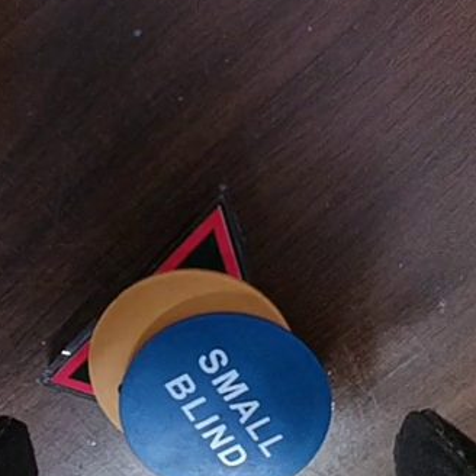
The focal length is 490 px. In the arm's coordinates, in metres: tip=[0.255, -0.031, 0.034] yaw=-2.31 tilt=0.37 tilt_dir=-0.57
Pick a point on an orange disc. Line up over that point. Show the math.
Orange disc: at (166, 299)
Spot straight below the gripper: (217, 427)
Error right in the picture ≈ -0.011 m
Error up in the picture ≈ 0.030 m
Picture right, in the arm's axes = (cos(yaw), sin(yaw)) = (cos(-2.31), sin(-2.31)) = (-0.674, -0.739)
Picture up, in the arm's axes = (-sin(yaw), cos(yaw)) = (0.739, -0.674)
Move = error right × picture right + error up × picture up = -0.011 × (-0.674, -0.739) + 0.030 × (0.739, -0.674) = (0.030, -0.012) m
Target = tip + move = (0.255, -0.031) + (0.030, -0.012) = (0.285, -0.043) m
Distance to move = √(0.030² + (-0.012)²) = 0.032 m
Lined up to begin with (within 0.02 m)? 0.032 ≥ 0.02, so no
